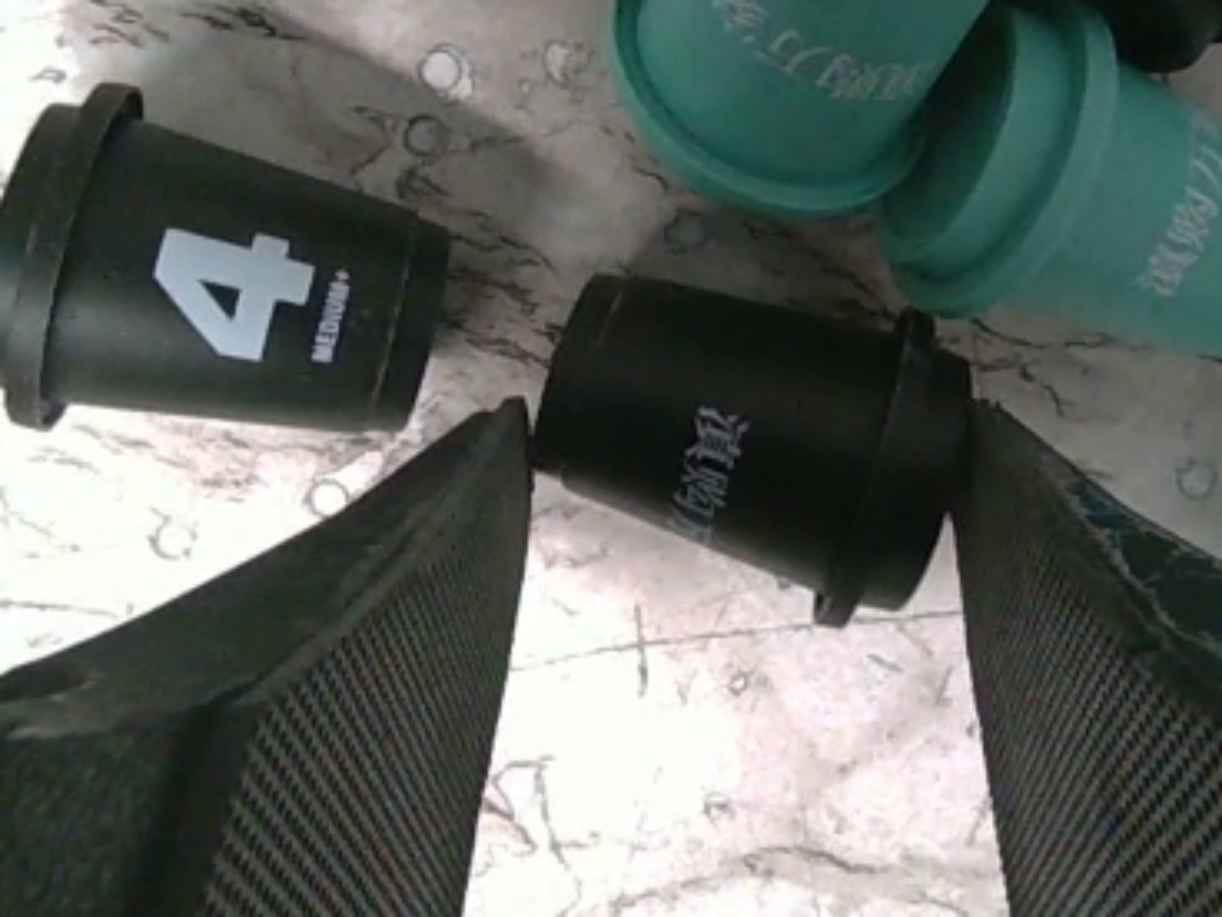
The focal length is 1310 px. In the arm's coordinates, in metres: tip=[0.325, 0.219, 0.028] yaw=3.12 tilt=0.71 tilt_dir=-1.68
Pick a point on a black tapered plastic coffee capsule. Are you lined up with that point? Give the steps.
Black tapered plastic coffee capsule: pixel (795, 443)
Where the gripper would land if it went straight down: (711, 444)
Error right in the image ≈ 0.009 m
Error up in the image ≈ 0.004 m
Image right, in the arm's axes = (cos(yaw), sin(yaw)) = (cos(3.12), sin(3.12)) = (-1.000, 0.022)
Image up, in the arm's axes = (-sin(yaw), cos(yaw)) = (-0.022, -1.000)
Move = error right * image right + error up * image up = 0.009 * (-1.000, 0.022) + 0.004 * (-0.022, -1.000) = (-0.009, -0.004) m
Goal = tip + move = (0.325, 0.219) + (-0.009, -0.004) = (0.316, 0.215) m
Length of the move = sqrt((-0.009)^2 + (-0.004)^2) = 0.010 m
Lined up (within 0.02 m)? 0.010 < 0.02, so yes
